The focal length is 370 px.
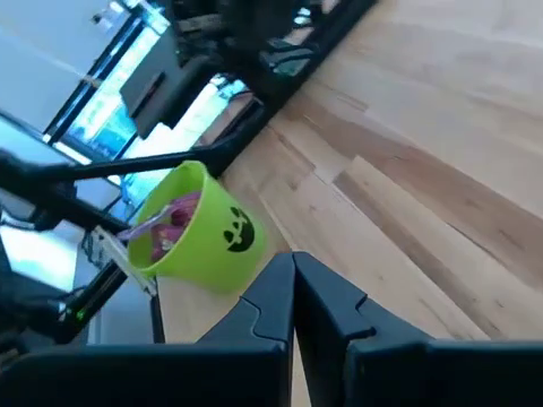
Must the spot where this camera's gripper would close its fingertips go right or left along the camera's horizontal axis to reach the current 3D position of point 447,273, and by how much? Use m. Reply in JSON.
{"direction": "right", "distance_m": 0.134}

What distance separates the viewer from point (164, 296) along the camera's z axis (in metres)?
0.562

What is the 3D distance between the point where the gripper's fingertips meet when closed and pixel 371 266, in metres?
0.256

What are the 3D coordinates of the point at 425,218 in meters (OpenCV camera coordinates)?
(0.140, 0.014, 0.334)

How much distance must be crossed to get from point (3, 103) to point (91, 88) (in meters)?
0.633

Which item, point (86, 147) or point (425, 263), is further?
point (86, 147)

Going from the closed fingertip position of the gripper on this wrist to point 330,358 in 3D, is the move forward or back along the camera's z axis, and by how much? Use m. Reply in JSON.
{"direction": "back", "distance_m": 0.042}

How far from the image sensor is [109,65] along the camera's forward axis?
2803 mm

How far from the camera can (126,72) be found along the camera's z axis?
287.3 centimetres

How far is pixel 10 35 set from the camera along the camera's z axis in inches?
98.84

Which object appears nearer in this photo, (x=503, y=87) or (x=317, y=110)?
(x=503, y=87)

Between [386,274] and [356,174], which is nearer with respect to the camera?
[386,274]

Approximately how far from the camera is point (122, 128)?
3.089 m

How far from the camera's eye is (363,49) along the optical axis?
0.539 meters

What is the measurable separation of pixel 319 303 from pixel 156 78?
3.301 ft

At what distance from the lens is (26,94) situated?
2714mm

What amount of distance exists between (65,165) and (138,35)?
8.666 feet

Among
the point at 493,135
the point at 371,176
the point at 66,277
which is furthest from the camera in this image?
the point at 66,277

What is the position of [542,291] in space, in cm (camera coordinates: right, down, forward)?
(18.3, 5.9, 24.9)

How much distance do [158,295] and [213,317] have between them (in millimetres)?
153

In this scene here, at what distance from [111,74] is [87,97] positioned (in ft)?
0.897

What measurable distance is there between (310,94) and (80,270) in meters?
3.222

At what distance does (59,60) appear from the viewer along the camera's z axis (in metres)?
2.677

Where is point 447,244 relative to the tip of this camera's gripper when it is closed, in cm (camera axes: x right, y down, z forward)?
(13.9, 1.6, 20.0)

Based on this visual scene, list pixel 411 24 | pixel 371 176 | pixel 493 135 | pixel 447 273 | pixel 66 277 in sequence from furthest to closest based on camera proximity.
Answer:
1. pixel 66 277
2. pixel 411 24
3. pixel 371 176
4. pixel 493 135
5. pixel 447 273

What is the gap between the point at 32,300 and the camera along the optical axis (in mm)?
639

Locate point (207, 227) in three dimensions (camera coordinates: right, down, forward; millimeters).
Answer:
(-69, 26, 395)
